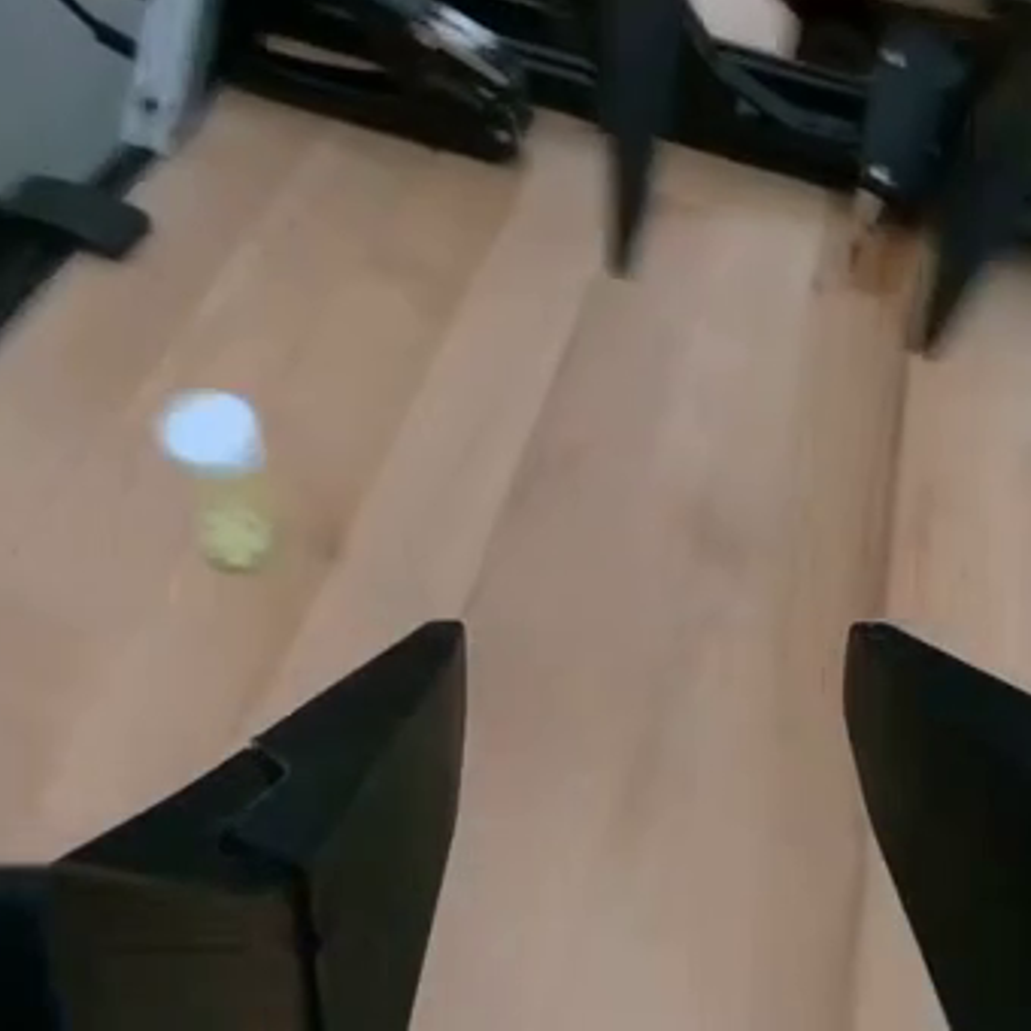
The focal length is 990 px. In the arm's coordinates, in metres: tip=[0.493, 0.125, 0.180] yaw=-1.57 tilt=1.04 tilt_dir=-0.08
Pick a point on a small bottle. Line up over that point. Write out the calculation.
Small bottle: at (213, 438)
Going straight down, the gripper lands at: (526, 1011)
Error right in the image ≈ -0.097 m
Error up in the image ≈ 0.129 m
Image right, in the arm's axes = (cos(yaw), sin(yaw)) = (cos(-1.57), sin(-1.57)) = (0.001, -1.000)
Image up, in the arm's axes = (-sin(yaw), cos(yaw)) = (1.000, 0.001)
Move = error right × image right + error up × image up = -0.097 × (0.001, -1.000) + 0.129 × (1.000, 0.001) = (0.129, 0.097) m
Target = tip + move = (0.493, 0.125) + (0.129, 0.097) = (0.622, 0.222) m
Distance to move = √(0.129² + 0.097²) = 0.161 m
Lined up to begin with (within 0.02 m)? 0.161 ≥ 0.02, so no
